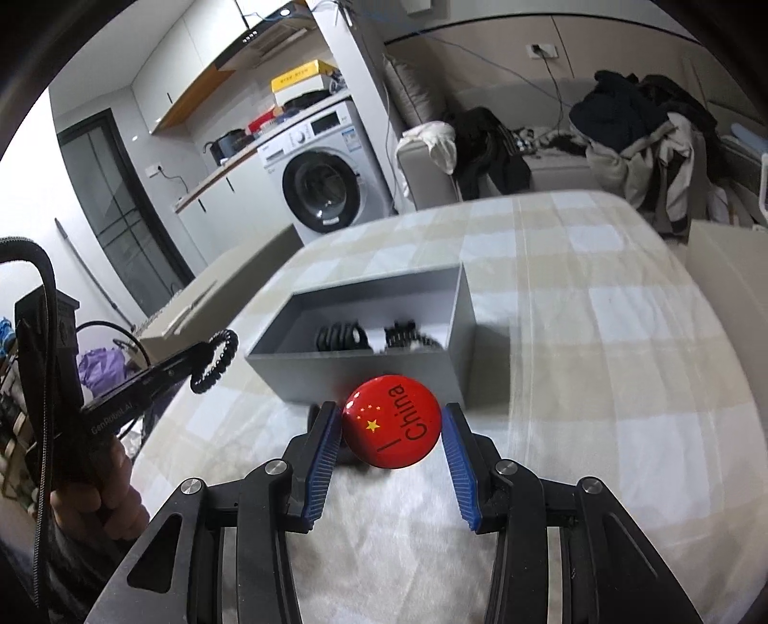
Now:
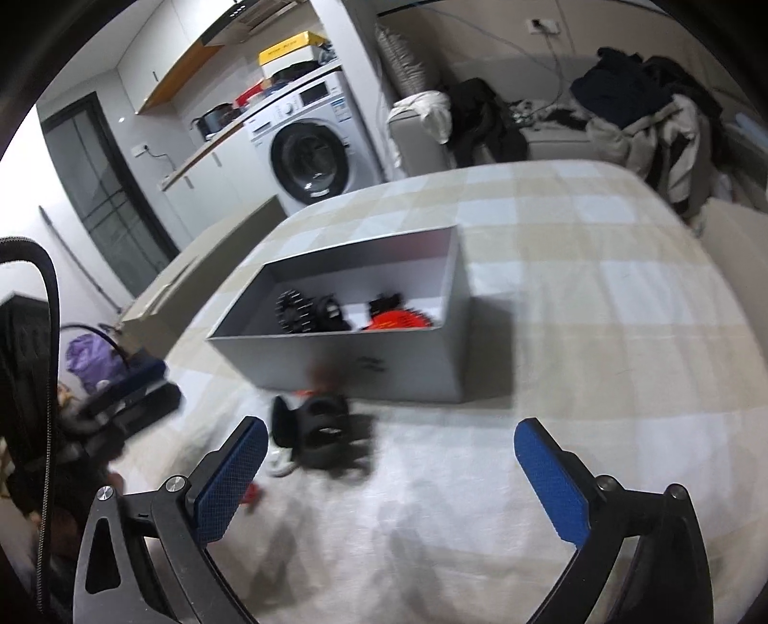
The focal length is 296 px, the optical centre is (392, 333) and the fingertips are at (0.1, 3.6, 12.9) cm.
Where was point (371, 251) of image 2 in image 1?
[387, 286]
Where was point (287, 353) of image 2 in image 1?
[319, 370]
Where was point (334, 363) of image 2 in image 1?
[359, 379]
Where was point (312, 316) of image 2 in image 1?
[340, 339]
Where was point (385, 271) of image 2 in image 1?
[399, 302]
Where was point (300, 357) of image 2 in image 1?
[330, 374]
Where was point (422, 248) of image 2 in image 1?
[432, 284]
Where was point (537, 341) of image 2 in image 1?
[530, 358]
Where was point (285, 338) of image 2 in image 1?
[320, 357]
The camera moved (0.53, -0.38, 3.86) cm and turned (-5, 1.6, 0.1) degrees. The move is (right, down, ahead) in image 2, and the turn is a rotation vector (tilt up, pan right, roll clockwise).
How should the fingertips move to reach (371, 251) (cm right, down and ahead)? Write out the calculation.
Same point in image 1: (387, 286)
Lens distortion: small
Corrected for the turn = (387, 286) rotated by (5, -1.6, -0.1) degrees = (378, 259)
Disparity in y = 259 − 251 = 8 px, too small to triangulate
Estimated depth ≈ 22.1 cm
Right of the camera ≈ -1.7 cm
Down from the camera ≈ -6.3 cm
Offset = (right, down, depth) − fingertips = (-1.7, -6.3, 22.1) − (0.1, 3.6, 12.9) = (-1.8, -9.9, 9.2) cm
Between the fingers? no
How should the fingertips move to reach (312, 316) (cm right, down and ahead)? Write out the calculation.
Same point in image 1: (340, 339)
Lens distortion: small
Corrected for the turn = (340, 339) rotated by (5, -1.6, -0.1) degrees = (331, 313)
Disparity in x = 331 − 312 = 19 px
Pixels from centre = 331 − 392 = -61 px
Depth = (focal length × move right − pixels from centre × move ahead) / disparity = (296 × 0.53 − (-61) × 3.86) / 19 = (156.88 − (-235.46)) / 19 = 392.34 / 19 = 20.6 cm
Right of the camera = (x − centre x) × depth / focal length = (312 − 392) × 20.6 / 296 = -5.6 cm
Down from the camera = (y − centre y) × depth / focal length = (316 − 333) × 20.6 / 296 = -1.2 cm
Offset = (right, down, depth) − fingertips = (-5.6, -1.2, 20.6) − (0.1, 3.6, 12.9) = (-5.7, -4.8, 7.7) cm
Between the fingers? no
